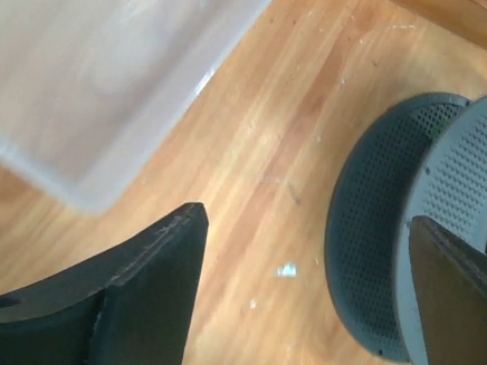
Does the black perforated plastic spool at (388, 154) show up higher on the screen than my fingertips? Yes.
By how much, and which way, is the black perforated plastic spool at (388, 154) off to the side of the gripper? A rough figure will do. My estimate is 5 centimetres right.
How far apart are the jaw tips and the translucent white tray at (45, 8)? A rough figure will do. That's about 15 centimetres.
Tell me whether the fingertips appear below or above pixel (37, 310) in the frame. The fingertips appear above pixel (37, 310) in the frame.
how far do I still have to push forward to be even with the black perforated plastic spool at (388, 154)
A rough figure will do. 13 centimetres.
